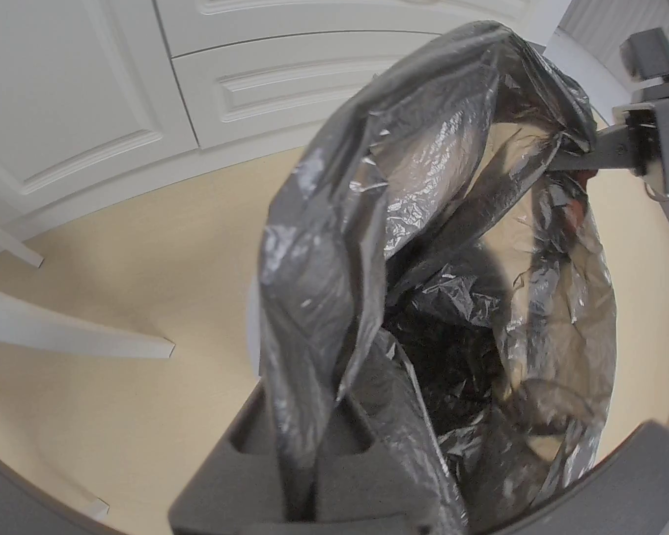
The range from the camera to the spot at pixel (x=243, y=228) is 44.1 centimeters.
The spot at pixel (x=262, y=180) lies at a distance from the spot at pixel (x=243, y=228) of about 11.4 centimeters.
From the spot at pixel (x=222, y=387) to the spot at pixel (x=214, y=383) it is 1.4 centimeters.
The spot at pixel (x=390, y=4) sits 26.5 centimeters from the camera.
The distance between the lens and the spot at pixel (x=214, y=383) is 35.6 centimeters.
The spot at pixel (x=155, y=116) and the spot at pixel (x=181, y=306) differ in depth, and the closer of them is the spot at pixel (x=155, y=116).
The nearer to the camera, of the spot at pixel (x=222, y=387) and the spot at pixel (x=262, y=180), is the spot at pixel (x=222, y=387).
